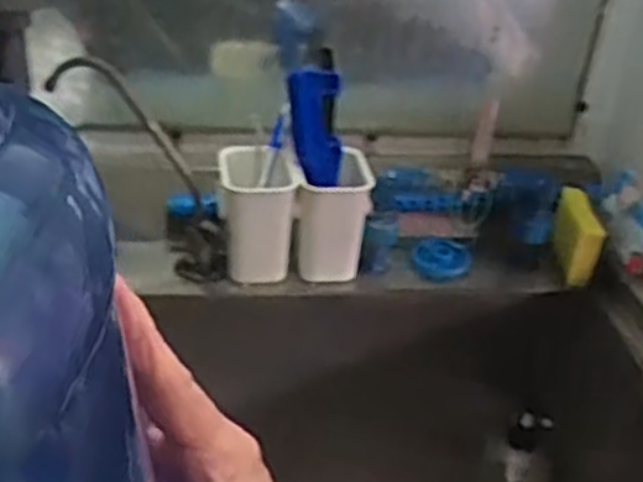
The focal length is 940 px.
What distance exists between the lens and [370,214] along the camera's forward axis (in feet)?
2.986

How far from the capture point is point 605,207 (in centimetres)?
97.4

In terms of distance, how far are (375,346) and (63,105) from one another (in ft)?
1.317

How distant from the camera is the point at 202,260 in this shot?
0.928 metres

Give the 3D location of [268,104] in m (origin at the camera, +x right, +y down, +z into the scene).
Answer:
(-0.058, -0.151, 1.036)

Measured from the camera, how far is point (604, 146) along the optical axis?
1.081 metres

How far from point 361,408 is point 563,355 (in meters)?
0.221

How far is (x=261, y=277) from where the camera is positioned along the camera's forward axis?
3.053 ft

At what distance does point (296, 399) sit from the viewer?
1.008 meters

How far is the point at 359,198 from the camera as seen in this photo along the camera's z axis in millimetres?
886

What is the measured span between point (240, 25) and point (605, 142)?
43.7cm

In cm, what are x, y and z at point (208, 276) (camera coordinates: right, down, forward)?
(-11.3, 3.5, 92.7)

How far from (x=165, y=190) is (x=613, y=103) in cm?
49.3

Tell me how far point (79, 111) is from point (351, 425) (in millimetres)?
440

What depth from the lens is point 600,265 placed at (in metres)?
0.947

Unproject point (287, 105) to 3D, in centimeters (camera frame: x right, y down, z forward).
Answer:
(-3.3, -13.1, 90.6)

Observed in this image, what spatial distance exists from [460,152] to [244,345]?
0.328 m

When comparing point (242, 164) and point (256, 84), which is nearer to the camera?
point (242, 164)

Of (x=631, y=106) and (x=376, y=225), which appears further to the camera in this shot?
(x=631, y=106)

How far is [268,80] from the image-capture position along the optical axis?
102.9 centimetres

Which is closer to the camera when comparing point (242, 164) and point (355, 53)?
point (242, 164)
